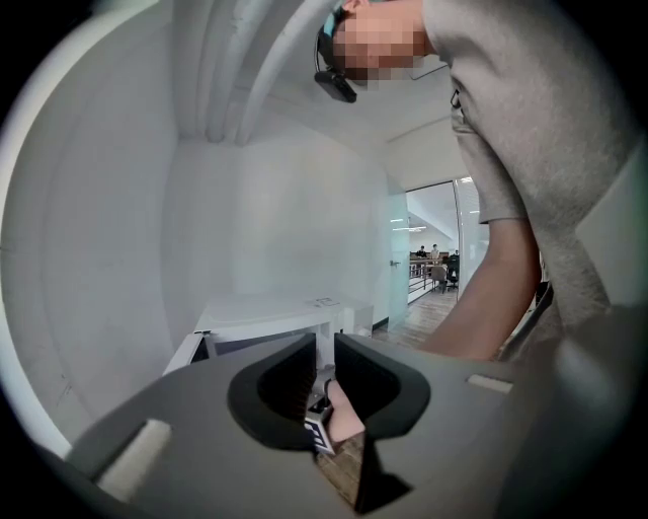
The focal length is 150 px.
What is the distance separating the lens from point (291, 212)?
1269mm

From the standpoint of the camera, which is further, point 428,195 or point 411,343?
point 428,195

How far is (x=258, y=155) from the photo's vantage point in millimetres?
1083

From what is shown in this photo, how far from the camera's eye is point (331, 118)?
65.70 inches

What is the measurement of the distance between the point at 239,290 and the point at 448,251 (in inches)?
190.88

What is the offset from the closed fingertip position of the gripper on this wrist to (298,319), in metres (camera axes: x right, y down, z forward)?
(-0.071, 0.088, 0.235)

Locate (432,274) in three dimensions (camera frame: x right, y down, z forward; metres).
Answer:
(2.992, 0.391, 3.720)

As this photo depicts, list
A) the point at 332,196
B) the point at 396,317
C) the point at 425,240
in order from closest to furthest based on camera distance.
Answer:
the point at 332,196 → the point at 396,317 → the point at 425,240

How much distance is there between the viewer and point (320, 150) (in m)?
1.425

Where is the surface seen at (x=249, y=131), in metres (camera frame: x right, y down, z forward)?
(-0.569, -0.977, 0.887)

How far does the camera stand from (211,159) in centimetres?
87.9

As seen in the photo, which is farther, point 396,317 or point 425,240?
point 425,240

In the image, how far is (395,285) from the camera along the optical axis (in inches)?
84.06

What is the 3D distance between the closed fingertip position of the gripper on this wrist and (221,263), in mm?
1153

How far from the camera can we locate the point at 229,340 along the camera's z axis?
0.262 metres

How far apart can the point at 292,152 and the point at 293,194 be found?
1.412 feet

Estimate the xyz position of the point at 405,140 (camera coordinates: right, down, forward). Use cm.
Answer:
(155.6, -231.0, 230.4)

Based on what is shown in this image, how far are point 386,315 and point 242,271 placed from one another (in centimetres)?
191.6

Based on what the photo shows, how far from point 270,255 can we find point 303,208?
51.5cm

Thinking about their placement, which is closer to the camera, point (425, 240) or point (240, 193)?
point (240, 193)

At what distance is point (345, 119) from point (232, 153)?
1829 millimetres

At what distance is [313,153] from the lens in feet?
4.522

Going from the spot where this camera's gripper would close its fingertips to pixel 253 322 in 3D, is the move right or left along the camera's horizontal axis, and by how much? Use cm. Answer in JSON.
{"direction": "left", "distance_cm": 16.2}

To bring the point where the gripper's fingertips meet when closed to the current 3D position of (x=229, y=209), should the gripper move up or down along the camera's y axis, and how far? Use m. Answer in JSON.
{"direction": "up", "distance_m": 0.429}

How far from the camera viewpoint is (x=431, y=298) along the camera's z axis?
304.0cm

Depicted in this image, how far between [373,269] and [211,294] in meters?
1.697

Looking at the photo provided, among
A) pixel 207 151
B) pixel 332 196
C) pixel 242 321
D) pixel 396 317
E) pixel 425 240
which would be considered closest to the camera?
pixel 242 321
